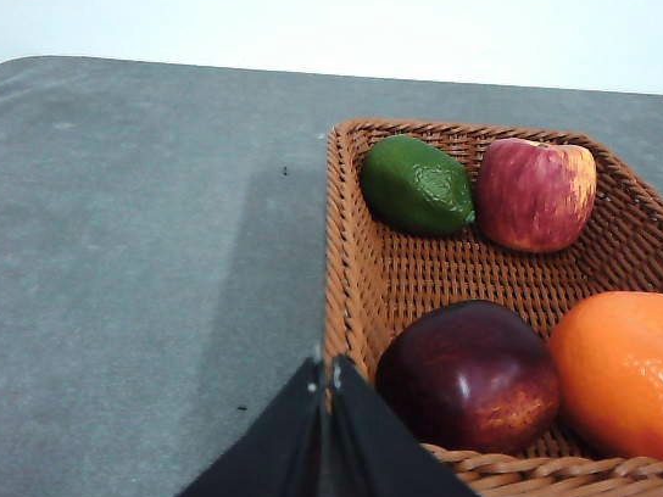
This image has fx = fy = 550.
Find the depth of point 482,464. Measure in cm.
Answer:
16.5 cm
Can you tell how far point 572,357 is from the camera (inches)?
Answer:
8.7 in
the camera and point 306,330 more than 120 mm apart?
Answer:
yes
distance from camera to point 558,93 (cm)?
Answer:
70.4 cm
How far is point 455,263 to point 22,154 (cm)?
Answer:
36.1 cm
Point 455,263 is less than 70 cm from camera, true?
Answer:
yes
